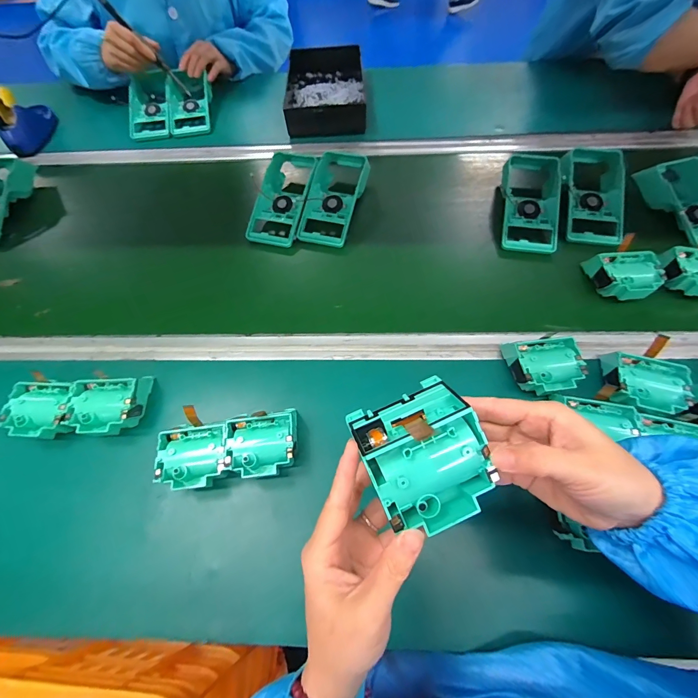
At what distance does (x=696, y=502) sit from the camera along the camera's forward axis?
0.658ft

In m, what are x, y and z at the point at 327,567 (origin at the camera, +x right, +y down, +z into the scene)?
(-0.013, 0.128, 0.204)

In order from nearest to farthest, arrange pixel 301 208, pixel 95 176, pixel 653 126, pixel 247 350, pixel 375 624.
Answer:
pixel 375 624 < pixel 247 350 < pixel 301 208 < pixel 95 176 < pixel 653 126

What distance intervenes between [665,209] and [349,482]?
0.69 m

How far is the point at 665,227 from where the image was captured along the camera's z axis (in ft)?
1.88

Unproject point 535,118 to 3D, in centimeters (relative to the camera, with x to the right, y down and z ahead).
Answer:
(48.9, -60.5, 91.9)

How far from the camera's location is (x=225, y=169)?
742mm

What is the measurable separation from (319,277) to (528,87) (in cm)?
75.0

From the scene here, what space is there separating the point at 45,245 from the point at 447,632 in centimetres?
91.0

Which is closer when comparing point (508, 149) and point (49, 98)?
point (508, 149)

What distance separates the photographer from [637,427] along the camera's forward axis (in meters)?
0.37

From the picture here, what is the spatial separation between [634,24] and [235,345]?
0.84m

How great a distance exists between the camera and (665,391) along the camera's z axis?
389mm

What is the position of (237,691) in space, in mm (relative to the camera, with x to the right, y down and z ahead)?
(-125, 385, 394)

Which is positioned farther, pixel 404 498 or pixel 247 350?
pixel 247 350

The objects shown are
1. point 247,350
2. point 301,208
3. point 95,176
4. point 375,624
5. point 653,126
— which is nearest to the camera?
point 375,624

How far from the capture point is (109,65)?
0.74m

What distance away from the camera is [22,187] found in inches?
26.33

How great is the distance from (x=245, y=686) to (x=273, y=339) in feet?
1.36

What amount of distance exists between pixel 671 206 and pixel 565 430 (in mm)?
575

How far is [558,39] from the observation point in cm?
78.0

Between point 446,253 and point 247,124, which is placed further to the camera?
point 247,124

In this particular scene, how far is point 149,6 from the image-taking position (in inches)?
30.64
